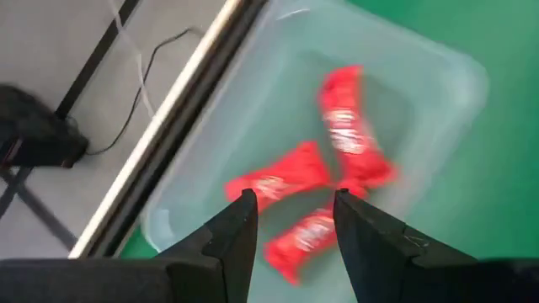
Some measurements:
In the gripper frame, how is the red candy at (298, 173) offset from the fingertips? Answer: right by 0.9 centimeters, down by 2.5 centimeters and forward by 8.3 centimeters
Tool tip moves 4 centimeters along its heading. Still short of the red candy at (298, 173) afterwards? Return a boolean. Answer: true
